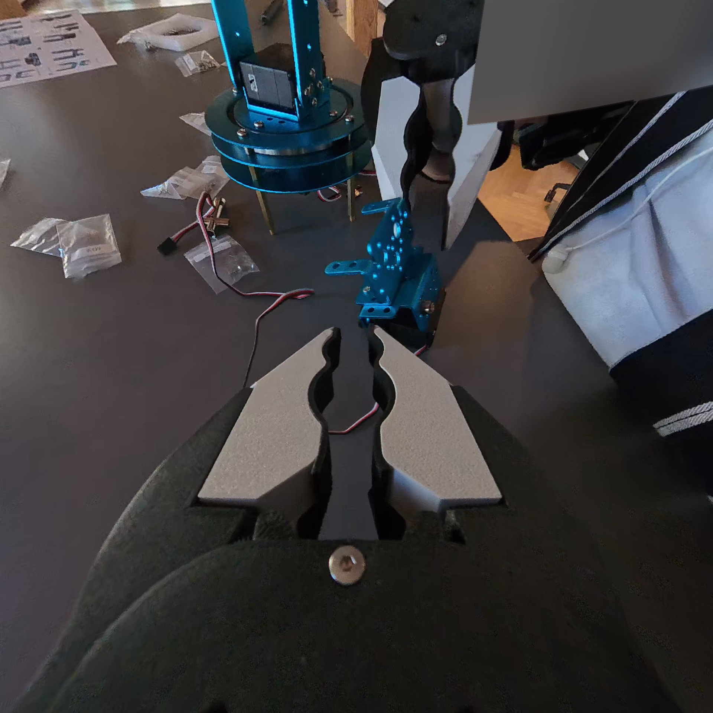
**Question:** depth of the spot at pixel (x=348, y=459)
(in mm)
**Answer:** 162 mm.

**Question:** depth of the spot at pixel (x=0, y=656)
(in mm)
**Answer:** 123 mm.

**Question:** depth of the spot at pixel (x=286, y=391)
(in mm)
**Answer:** 94 mm.

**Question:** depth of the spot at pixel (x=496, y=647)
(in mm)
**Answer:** 41 mm.

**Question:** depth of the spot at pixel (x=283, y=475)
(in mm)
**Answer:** 69 mm.

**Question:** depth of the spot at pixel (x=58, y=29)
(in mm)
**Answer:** 570 mm.

